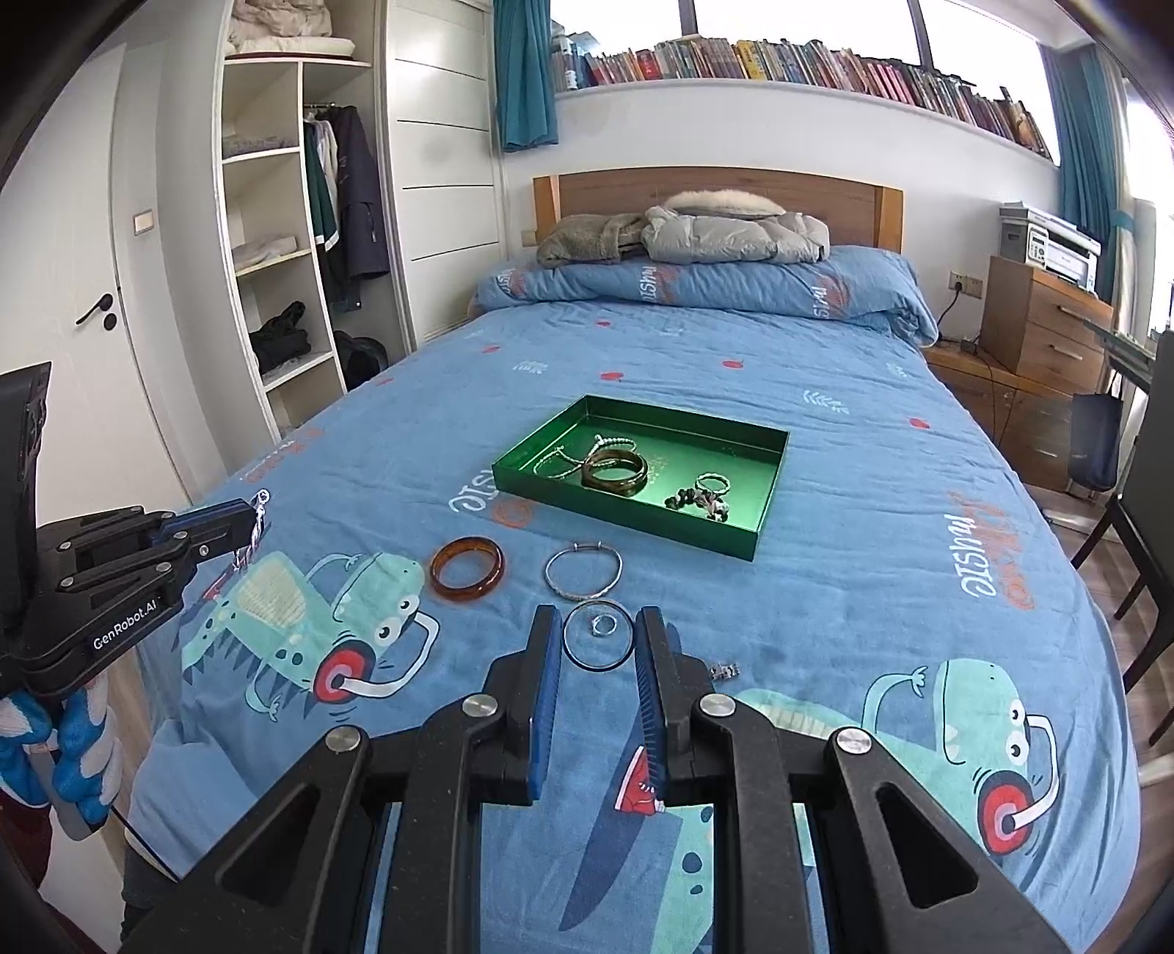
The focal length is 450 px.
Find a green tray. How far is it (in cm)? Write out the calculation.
Location: (682, 445)
Opposite edges: (532, 433), (770, 497)
Span in the image = √((770 − 532)² + (497 − 433)²) = 246 px
Real span ≈ 30.5 cm
Distance from the camera = focal length × real span ÷ span in the image = 450 × 30.5 ÷ 246 = 55.8 cm
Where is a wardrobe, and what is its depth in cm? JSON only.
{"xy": [417, 140], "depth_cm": 123.0}
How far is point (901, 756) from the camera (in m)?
0.23
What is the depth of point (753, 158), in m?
1.35
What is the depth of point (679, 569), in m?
0.40
